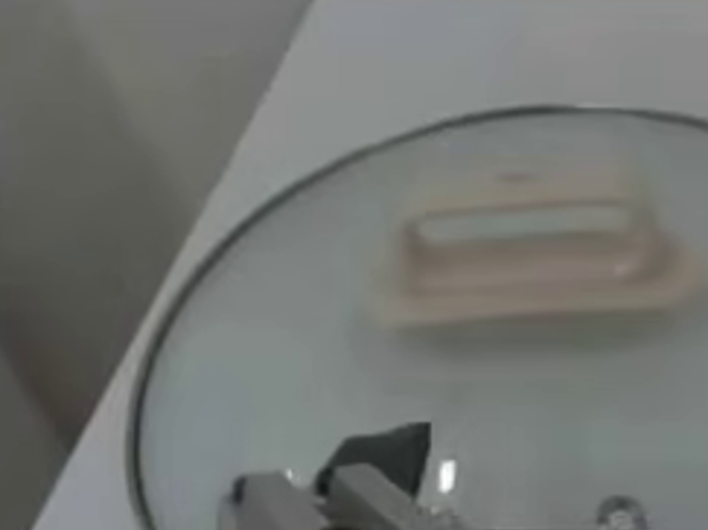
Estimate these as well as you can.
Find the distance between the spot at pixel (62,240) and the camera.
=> 86.3 centimetres.
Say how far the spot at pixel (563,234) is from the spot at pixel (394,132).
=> 16.7 centimetres.
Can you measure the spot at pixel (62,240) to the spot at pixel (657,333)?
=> 63.7 centimetres.
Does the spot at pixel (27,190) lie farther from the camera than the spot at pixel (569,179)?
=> Yep.
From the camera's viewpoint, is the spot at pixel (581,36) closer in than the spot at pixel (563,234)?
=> Nope.
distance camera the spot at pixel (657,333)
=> 32.4 centimetres.
